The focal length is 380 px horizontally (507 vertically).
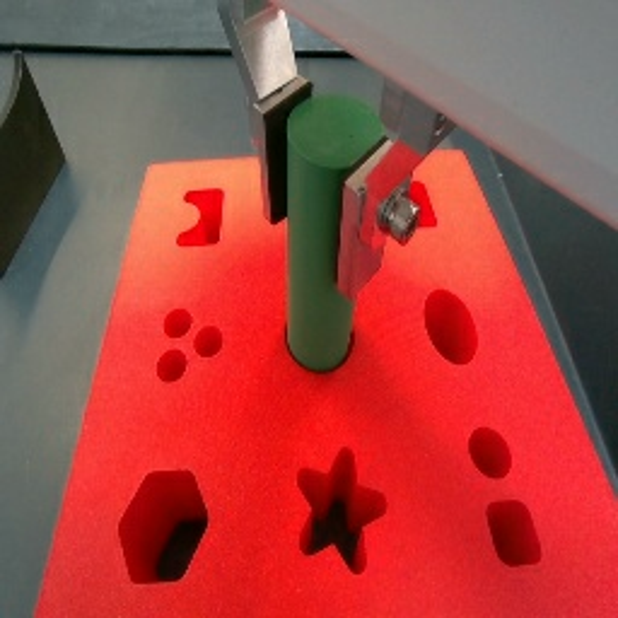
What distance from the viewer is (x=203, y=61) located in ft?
1.46

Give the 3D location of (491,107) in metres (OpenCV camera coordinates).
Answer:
(0.033, -0.027, 0.066)

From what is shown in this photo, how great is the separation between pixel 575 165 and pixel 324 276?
3.65 inches

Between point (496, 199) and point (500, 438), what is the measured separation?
209 millimetres

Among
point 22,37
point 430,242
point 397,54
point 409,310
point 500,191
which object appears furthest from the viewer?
point 22,37

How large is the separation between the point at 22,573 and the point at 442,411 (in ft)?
0.71

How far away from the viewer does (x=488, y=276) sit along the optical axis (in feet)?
0.70

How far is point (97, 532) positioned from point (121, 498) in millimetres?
12

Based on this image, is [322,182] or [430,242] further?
[430,242]

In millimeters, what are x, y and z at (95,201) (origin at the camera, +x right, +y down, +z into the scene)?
(-179, -70, 325)

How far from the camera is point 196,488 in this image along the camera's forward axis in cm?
16.8

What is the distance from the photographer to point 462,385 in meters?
0.18

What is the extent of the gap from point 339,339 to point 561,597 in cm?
11.1

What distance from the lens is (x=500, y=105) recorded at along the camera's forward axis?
0.212 feet

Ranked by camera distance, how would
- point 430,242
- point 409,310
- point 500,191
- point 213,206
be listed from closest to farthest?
point 409,310, point 430,242, point 213,206, point 500,191

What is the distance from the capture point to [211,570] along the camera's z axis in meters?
0.14

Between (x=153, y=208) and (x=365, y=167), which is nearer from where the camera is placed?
(x=365, y=167)

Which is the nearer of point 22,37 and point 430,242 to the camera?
point 430,242

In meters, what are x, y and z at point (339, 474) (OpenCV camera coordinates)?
(0.017, 0.057, 0.173)

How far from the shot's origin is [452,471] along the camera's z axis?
161 millimetres

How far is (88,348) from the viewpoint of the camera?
0.825ft

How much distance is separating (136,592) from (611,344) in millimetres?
272

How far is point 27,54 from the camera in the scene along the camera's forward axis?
1.498ft
